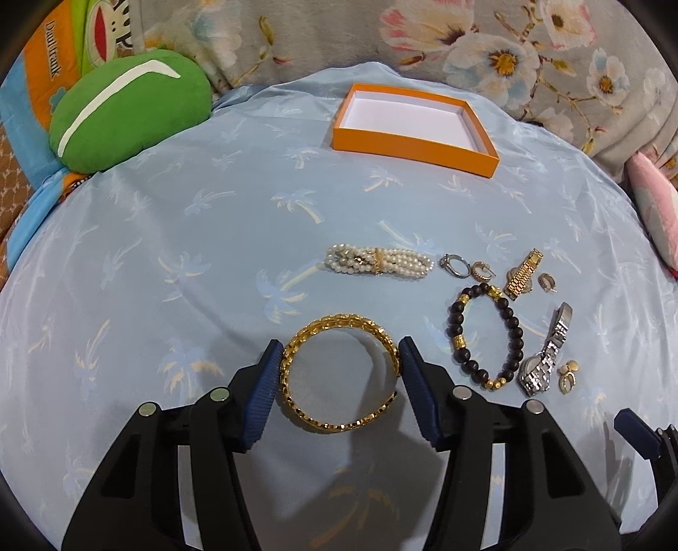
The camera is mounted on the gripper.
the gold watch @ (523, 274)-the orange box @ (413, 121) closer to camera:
The gold watch.
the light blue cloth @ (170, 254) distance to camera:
16.7 cm.
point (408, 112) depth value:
36.3 cm.
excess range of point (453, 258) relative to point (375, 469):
8.6 cm.
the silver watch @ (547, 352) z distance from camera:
12.5 cm.
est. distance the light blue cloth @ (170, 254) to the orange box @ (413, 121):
37.9 cm.
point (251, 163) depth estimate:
25.7 cm.
